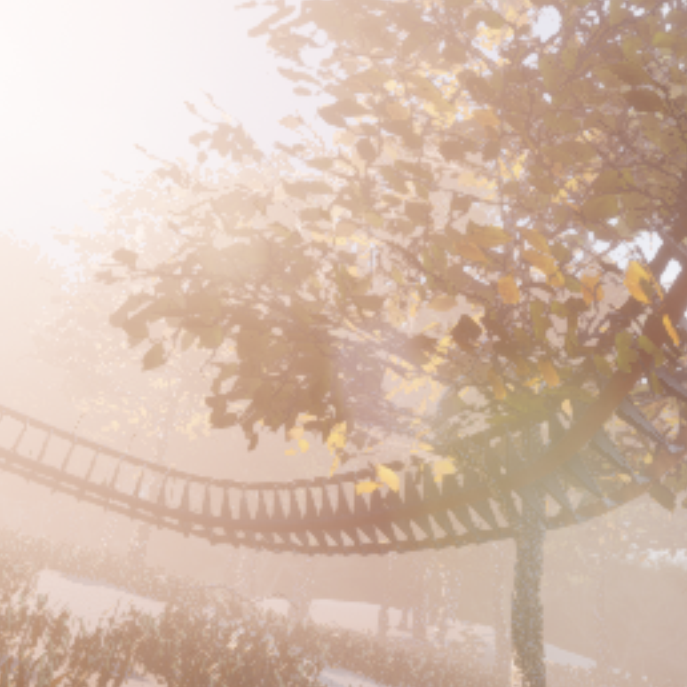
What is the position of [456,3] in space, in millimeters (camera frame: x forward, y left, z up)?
(15679, -2046, 6385)

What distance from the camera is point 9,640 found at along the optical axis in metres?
19.6

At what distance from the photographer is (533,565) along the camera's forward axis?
16.9 m

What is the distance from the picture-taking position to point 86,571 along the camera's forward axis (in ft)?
138

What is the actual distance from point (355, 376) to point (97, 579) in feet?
106

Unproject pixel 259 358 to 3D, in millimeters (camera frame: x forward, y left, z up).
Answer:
(14875, 1528, -190)

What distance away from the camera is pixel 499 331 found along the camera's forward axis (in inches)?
525

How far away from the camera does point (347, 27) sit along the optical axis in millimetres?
17249

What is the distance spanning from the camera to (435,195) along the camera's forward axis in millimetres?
63532

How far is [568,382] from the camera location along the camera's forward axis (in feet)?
51.2

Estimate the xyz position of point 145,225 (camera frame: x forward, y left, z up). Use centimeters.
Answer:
(4712, 1136, 687)

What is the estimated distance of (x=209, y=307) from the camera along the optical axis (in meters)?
14.8

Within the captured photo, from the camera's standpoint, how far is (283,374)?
1526 cm

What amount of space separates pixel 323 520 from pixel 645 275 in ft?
46.6
